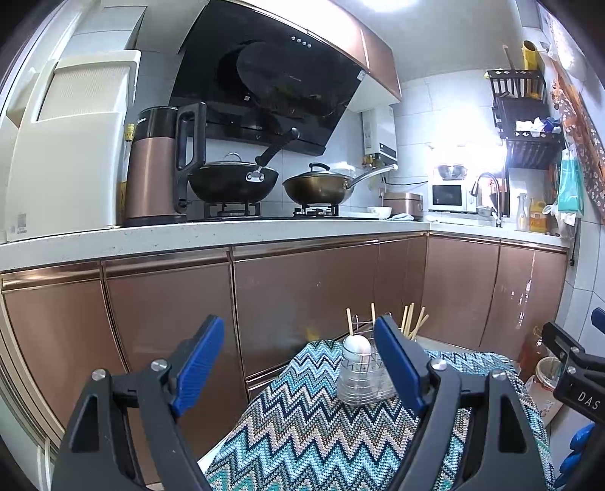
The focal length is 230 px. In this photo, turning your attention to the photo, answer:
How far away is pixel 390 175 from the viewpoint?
184.2 centimetres

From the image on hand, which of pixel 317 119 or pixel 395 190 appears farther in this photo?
pixel 395 190

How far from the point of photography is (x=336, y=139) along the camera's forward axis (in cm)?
142.9

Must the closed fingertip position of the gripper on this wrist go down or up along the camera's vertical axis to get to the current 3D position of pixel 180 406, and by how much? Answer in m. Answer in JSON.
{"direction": "down", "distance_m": 0.024}

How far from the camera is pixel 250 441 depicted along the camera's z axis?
27.9 cm

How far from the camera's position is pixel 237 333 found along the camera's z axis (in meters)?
0.48

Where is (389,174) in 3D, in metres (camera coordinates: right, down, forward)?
(0.793, -0.705, 1.850)

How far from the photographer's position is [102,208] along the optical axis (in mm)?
293

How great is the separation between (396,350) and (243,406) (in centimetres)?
58.9

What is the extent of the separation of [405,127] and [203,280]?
6.709ft

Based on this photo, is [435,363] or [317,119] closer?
[435,363]

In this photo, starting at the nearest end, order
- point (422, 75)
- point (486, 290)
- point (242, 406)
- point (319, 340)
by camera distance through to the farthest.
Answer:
point (242, 406) < point (319, 340) < point (486, 290) < point (422, 75)

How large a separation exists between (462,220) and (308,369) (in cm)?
162.1

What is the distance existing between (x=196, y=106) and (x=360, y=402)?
2.220ft

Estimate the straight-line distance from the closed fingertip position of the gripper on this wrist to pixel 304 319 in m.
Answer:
0.50

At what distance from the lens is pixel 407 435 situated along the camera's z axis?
27.2 cm

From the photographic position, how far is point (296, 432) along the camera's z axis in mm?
308

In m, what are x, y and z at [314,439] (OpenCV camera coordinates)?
(0.024, 0.304, 0.291)

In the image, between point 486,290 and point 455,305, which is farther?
point 455,305

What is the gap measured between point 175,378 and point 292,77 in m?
1.03

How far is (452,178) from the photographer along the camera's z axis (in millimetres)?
1440

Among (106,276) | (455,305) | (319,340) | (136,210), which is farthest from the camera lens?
(455,305)

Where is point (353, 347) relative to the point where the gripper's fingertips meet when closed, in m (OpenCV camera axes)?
(0.092, 0.124, 0.234)

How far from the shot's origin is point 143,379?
0.07m

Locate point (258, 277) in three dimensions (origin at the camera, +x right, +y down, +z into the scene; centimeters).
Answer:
(-8.9, 5.1, 50.3)

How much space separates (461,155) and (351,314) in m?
1.59

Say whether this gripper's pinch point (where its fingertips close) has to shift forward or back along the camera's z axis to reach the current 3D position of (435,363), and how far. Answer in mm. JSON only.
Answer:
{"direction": "back", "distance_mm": 56}
